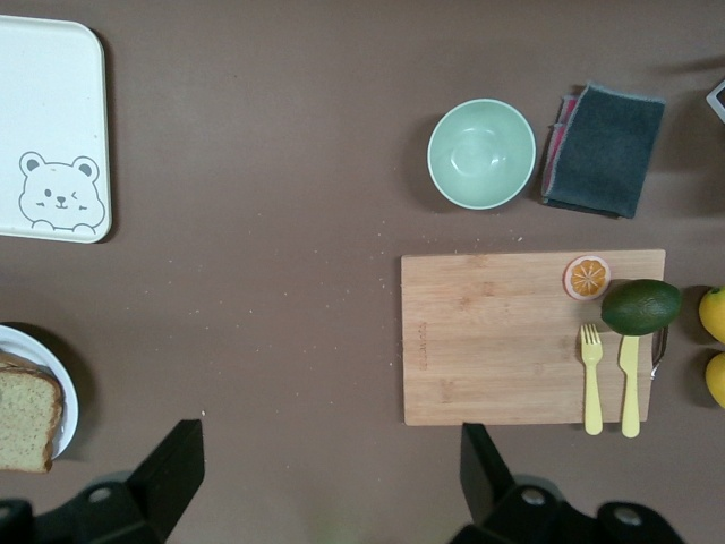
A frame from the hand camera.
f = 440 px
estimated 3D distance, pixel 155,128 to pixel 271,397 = 38.9 centimeters
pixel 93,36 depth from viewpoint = 52.1 centimeters
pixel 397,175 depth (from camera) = 54.9 centimeters
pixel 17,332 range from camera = 58.7 centimeters
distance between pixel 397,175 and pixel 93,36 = 40.1 centimeters
